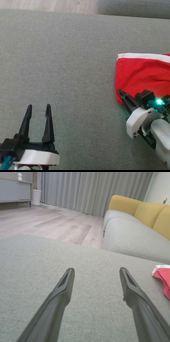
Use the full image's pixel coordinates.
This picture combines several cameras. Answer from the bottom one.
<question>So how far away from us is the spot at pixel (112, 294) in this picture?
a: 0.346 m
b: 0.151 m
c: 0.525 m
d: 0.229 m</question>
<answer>d: 0.229 m</answer>
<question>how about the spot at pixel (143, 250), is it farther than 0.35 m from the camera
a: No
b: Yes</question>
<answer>b: Yes</answer>
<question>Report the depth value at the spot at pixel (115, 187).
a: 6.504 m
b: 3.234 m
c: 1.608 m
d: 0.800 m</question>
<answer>b: 3.234 m</answer>
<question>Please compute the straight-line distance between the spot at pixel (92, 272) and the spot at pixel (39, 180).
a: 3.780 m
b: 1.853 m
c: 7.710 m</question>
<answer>a: 3.780 m</answer>
